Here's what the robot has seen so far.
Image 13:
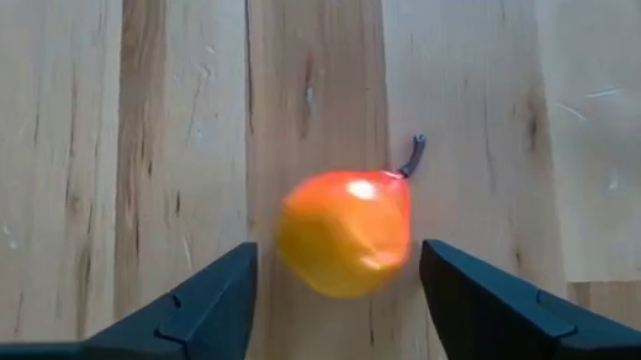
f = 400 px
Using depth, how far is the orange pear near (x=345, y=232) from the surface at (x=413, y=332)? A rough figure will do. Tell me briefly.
About 39 mm.
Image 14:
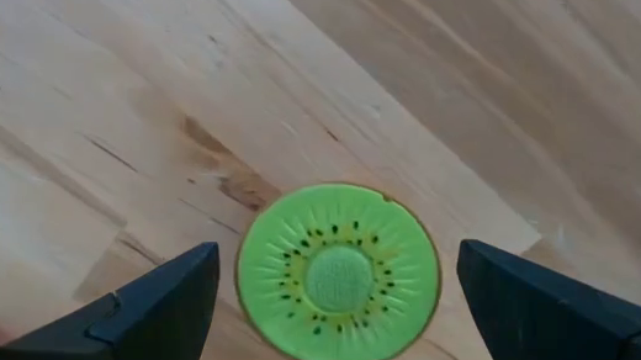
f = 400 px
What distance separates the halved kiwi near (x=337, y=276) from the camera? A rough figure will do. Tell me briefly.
Around 97 mm.
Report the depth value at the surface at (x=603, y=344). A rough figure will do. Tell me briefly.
Somewhere near 62 mm.
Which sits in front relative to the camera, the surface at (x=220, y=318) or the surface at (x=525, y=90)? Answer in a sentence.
The closer one is the surface at (x=525, y=90).
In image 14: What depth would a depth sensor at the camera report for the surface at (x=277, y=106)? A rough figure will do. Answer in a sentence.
Its depth is about 115 mm.
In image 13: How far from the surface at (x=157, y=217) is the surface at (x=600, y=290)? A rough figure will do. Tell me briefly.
127 mm or so.
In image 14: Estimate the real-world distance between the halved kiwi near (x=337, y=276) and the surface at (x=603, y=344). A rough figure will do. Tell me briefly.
Approximately 53 mm.
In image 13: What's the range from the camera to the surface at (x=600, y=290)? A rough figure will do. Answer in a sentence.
The depth is 106 mm.
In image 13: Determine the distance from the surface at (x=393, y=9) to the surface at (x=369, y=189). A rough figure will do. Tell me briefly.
Roughly 61 mm.
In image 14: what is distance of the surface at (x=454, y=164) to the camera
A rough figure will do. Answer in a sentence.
The camera is 116 mm from the surface at (x=454, y=164).
